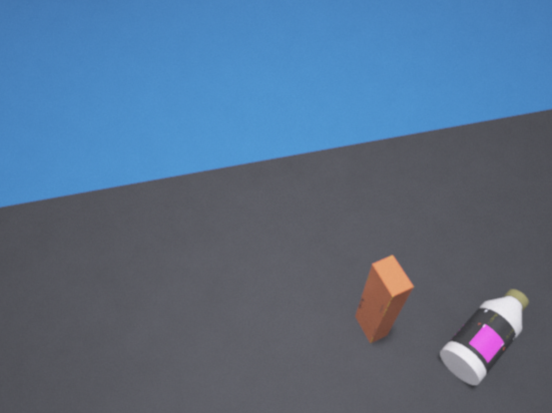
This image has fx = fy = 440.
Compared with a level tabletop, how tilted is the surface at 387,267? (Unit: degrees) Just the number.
0
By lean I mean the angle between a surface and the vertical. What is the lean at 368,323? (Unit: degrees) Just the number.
0
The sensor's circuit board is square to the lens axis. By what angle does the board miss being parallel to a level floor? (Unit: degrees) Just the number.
34
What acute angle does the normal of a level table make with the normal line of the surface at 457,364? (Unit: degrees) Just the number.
90
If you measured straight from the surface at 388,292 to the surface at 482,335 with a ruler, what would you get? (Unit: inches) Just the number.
7.1
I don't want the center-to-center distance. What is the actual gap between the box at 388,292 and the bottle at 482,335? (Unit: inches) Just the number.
2.8
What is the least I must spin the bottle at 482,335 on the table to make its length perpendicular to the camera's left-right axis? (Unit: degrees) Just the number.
52
